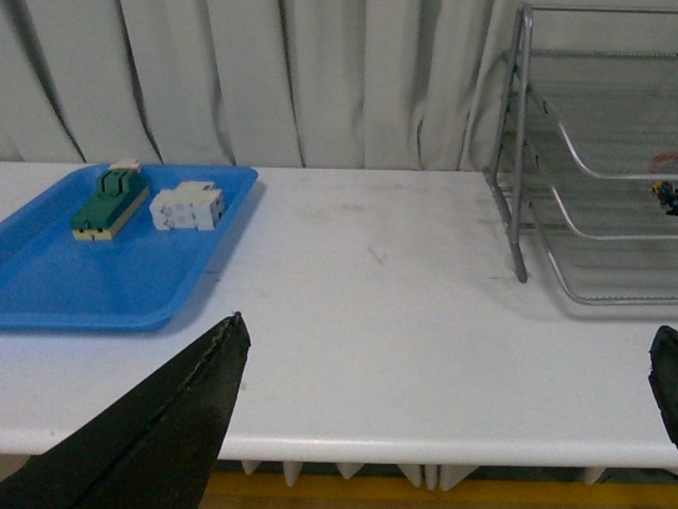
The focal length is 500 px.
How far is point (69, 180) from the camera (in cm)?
65.4
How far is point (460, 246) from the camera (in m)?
0.587
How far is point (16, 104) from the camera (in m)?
0.694
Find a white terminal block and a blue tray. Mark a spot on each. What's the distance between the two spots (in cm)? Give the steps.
White terminal block: at (192, 205), depth ≈ 58.6 cm
Blue tray: at (43, 258), depth ≈ 55.3 cm
Difference in the image plane ≈ 16.7 cm
Depth difference = 58.6 - 55.3 = 3.3 cm
Total distance = √(difference in the image plane² + depth difference²) = √(16.7² + 3.3²) = 17.0 cm
